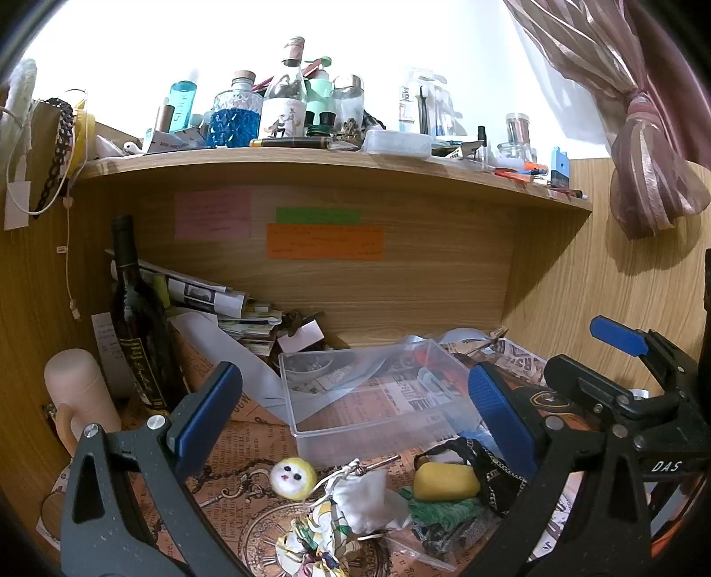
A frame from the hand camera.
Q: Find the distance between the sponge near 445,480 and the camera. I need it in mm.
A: 186 millimetres
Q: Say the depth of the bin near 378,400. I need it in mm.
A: 401 millimetres
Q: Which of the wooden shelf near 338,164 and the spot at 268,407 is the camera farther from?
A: the spot at 268,407
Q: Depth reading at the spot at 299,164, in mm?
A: 245 millimetres
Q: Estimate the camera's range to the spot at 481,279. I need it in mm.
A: 554 millimetres
